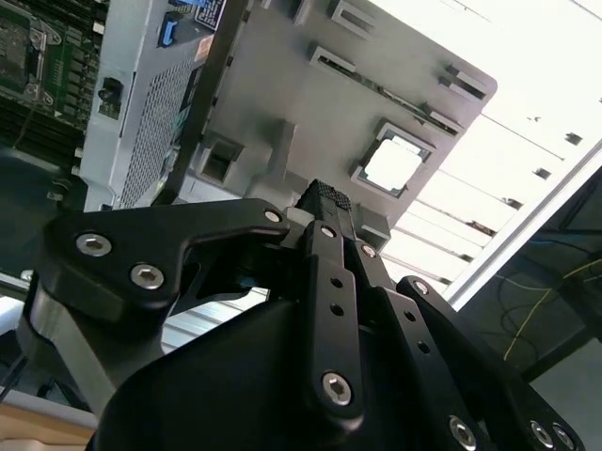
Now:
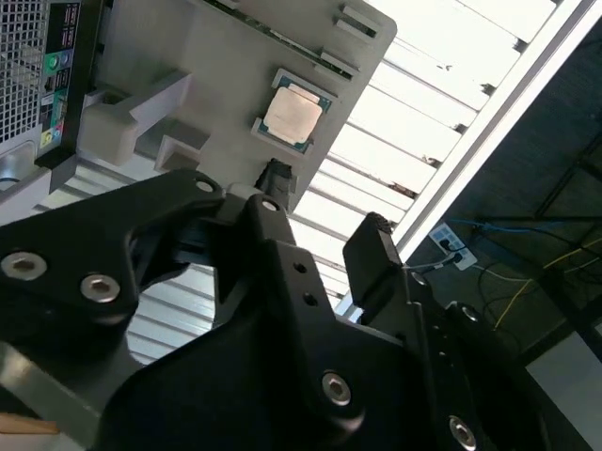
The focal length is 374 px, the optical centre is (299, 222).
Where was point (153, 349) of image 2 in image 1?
hidden
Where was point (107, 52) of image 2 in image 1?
[219, 104]
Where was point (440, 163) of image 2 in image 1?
[520, 205]
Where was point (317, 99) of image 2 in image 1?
[418, 150]
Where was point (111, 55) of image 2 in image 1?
[223, 108]
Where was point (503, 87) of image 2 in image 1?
[589, 138]
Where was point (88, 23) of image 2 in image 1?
[210, 81]
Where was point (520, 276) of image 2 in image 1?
[540, 285]
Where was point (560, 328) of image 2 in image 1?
[577, 336]
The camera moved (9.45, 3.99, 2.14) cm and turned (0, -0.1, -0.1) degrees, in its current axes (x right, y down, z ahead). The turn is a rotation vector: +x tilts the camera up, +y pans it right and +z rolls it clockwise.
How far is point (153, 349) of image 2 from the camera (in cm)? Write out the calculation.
Match in image 1: hidden, so can't triangulate
Estimated depth ≈ 53.8 cm
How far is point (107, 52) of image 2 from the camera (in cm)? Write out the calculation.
Match in image 1: (219, 104)
Lens distortion: small
With the camera's turn undone = (219, 104) rotated by (0, 0.1, 0.1) degrees = (220, 104)
Parallax in x = 220 - 107 = 113 px
Pixels from centre = 220 - 299 = -79 px
Depth = (focal length * move right - pixels from centre * move ahead) / parallax = (374 * 9.45 - (-79) * 2.14) / 113 = (3534.3 - (-169.06)) / 113 = 3703.36 / 113 = 32.8 cm
